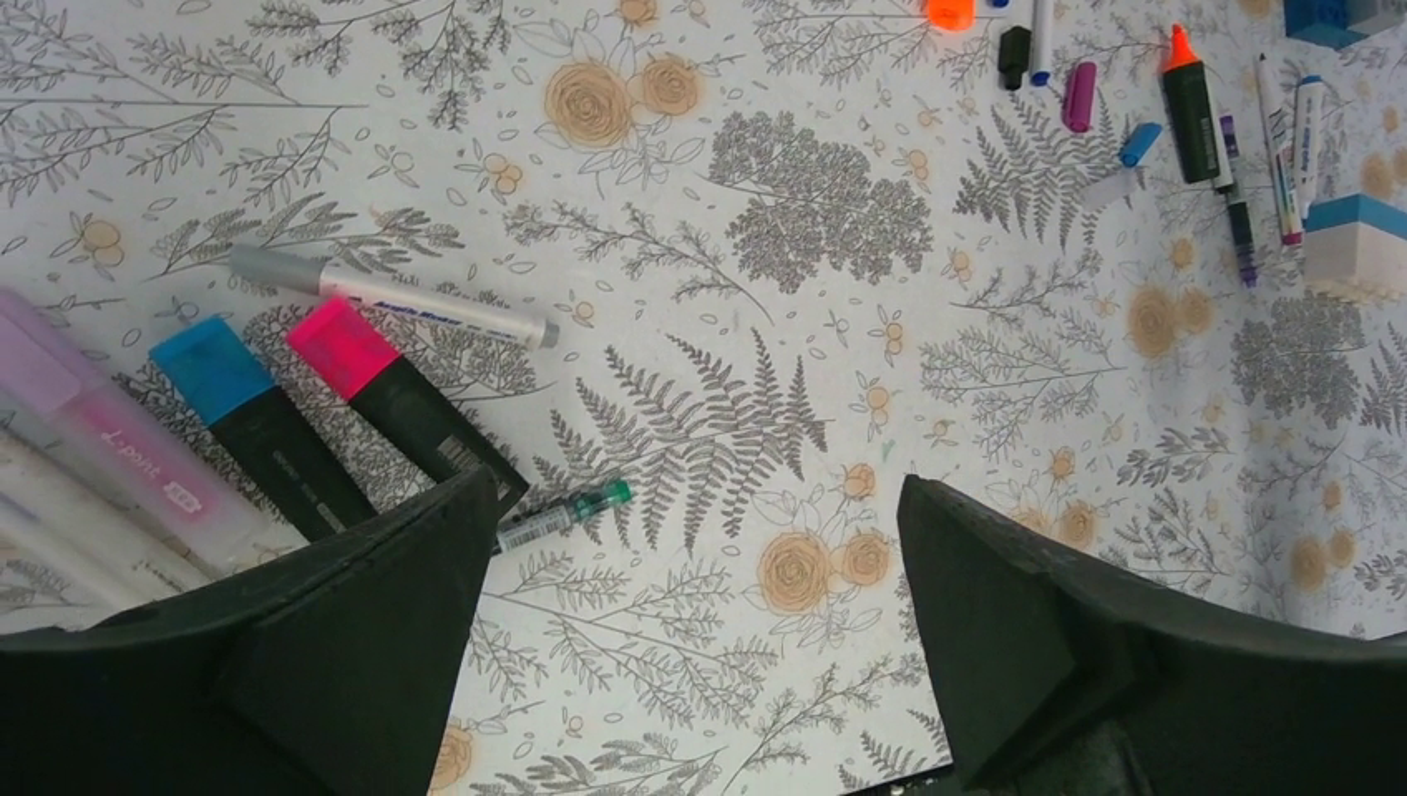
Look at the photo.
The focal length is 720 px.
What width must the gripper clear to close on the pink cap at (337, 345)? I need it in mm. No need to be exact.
33 millimetres
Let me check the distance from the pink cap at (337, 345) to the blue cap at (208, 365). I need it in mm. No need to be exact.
42 millimetres
